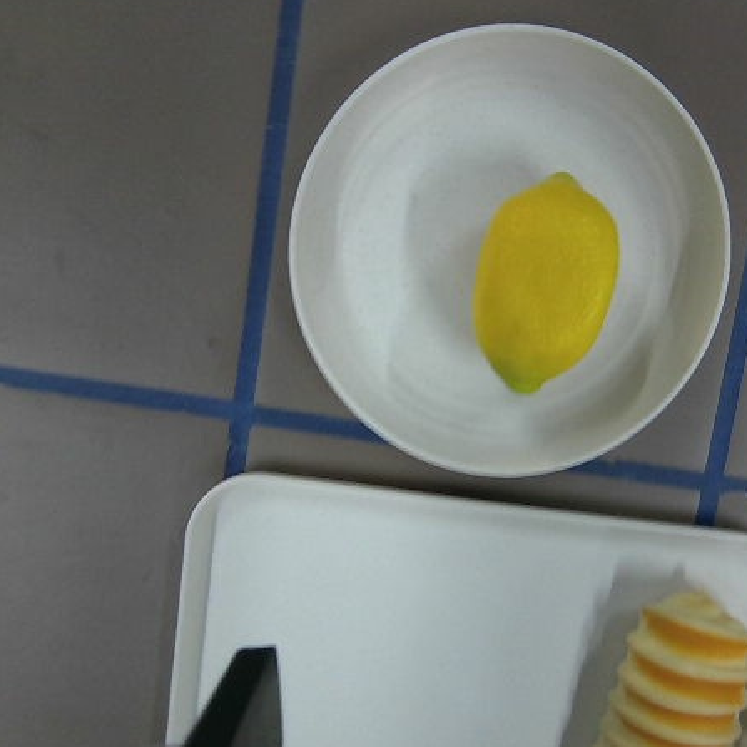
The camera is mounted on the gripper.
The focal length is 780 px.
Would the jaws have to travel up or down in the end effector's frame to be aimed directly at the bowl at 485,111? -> up
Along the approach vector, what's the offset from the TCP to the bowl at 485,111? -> 21.4 centimeters
